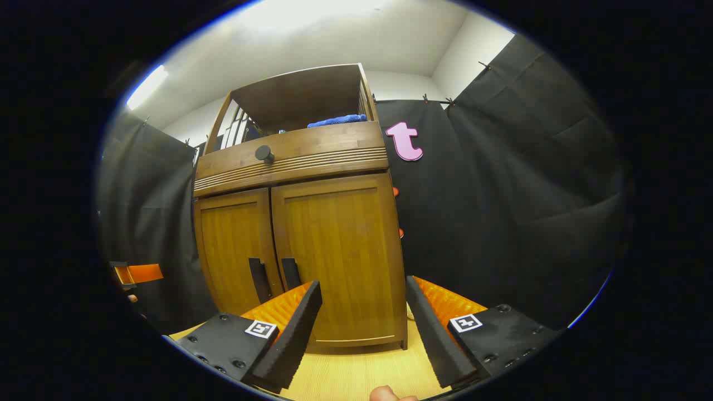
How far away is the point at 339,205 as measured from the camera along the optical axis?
0.38 m

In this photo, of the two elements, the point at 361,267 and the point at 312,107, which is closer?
the point at 361,267

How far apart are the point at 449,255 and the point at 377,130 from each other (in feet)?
3.09

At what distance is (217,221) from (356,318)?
43.8 centimetres

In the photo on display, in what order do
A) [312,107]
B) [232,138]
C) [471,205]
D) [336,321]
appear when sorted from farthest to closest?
[471,205], [312,107], [232,138], [336,321]

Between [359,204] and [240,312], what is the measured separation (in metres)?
0.48

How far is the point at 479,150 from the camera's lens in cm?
91.1

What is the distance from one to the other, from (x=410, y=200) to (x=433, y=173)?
0.835 ft

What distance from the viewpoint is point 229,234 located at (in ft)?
1.18

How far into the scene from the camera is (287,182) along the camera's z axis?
392mm

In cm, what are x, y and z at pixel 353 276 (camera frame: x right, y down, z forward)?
(-0.9, 17.3, 35.0)

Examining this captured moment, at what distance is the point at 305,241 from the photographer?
14.23 inches

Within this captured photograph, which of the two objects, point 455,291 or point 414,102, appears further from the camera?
point 414,102

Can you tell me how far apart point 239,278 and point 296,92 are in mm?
849

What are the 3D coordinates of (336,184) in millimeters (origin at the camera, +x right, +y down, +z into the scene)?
(-46, -51, 385)

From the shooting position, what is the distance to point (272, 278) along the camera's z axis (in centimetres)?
35.1

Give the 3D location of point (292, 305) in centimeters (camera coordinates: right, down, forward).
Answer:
(-4.5, 7.9, 9.9)

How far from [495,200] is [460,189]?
0.844ft

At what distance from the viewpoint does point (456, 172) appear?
1031mm

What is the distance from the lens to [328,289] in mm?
344

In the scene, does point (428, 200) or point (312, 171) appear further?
point (428, 200)

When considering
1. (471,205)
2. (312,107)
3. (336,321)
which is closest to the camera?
(336,321)

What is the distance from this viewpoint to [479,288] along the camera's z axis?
853 mm
